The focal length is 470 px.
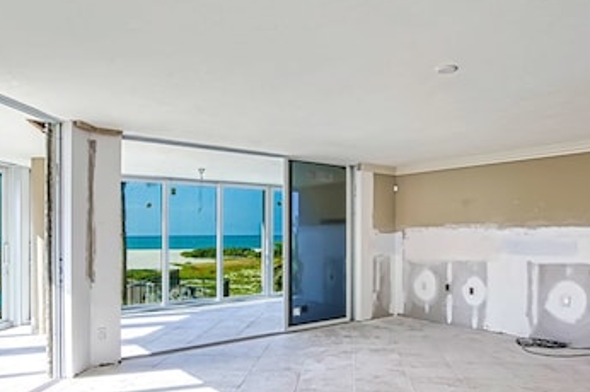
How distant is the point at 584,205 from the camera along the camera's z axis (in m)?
5.87

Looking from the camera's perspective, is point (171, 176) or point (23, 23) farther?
point (171, 176)

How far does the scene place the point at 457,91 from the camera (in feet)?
12.1

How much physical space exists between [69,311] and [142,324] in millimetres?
2846

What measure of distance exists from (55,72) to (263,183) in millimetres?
6995

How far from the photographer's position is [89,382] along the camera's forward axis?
12.7ft

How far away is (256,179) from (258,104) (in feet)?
18.4

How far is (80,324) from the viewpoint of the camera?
13.8ft

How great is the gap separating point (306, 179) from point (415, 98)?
10.2 ft

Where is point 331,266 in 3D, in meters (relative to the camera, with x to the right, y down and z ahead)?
(0.51, 1.08, 7.04)

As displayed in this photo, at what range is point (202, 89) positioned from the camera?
346 cm

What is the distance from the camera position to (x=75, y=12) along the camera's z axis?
2.23 metres

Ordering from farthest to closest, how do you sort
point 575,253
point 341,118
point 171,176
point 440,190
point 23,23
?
point 171,176, point 440,190, point 575,253, point 341,118, point 23,23

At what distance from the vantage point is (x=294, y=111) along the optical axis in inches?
164

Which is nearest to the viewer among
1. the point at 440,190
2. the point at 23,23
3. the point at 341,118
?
the point at 23,23

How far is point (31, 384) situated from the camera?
3.81 m

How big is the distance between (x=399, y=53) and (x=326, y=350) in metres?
3.51

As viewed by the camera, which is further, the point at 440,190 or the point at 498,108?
the point at 440,190

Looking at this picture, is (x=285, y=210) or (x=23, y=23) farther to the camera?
(x=285, y=210)

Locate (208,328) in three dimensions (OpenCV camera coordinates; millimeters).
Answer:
(-1263, 1922, 6558)

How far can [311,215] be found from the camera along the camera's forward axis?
22.4 feet

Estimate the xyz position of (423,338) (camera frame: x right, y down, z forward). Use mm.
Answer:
(1597, 1822, 5980)

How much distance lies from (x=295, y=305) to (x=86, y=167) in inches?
135
